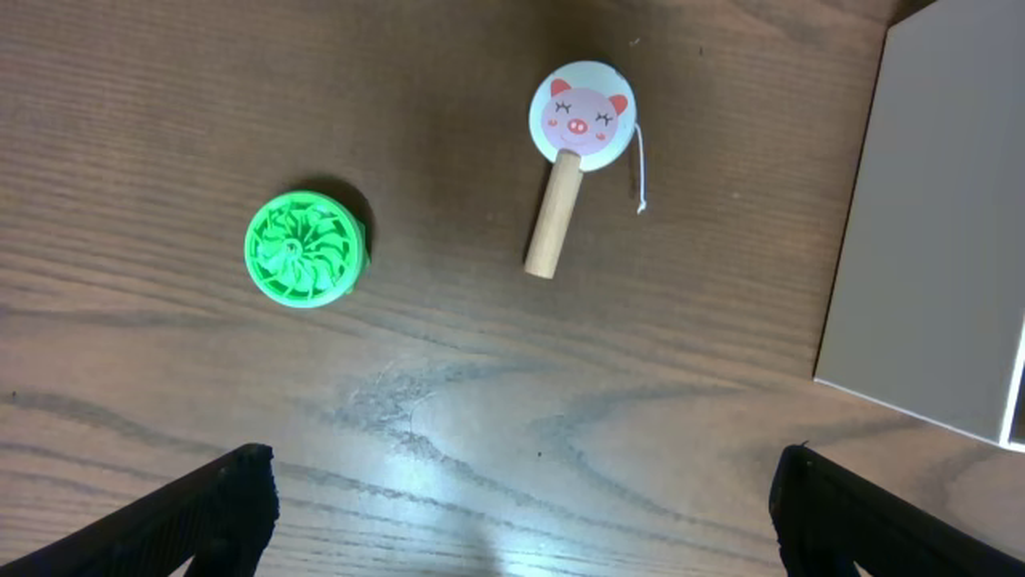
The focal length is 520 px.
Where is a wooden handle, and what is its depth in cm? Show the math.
Position in the image: (564, 181)
Opposite edges: (537, 274), (573, 153)
Size in pixels = √((573 − 537)² + (274 − 153)²) = 126 px
True size ≈ 5.8 cm
Distance from the camera = focal length × true size ÷ size in pixels = 520 × 5.8 ÷ 126 = 23.9 cm
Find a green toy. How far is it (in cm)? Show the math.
Position in the image: (308, 258)
Opposite edges: (245, 249), (365, 249)
Size in pixels = 365 − 245 = 120 px
True size ≈ 5.2 cm
Distance from the camera = focal length × true size ÷ size in pixels = 520 × 5.2 ÷ 120 = 22.5 cm
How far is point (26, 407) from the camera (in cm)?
24.9
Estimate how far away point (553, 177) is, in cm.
24.3
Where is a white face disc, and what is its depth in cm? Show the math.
Position in the image: (582, 119)
Opposite edges: (534, 100), (632, 128)
Size in pixels = √((632 − 534)² + (128 − 100)²) = 102 px
True size ≈ 4.8 cm
Distance from the camera = focal length × true size ÷ size in pixels = 520 × 4.8 ÷ 102 = 24.5 cm
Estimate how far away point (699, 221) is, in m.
0.264
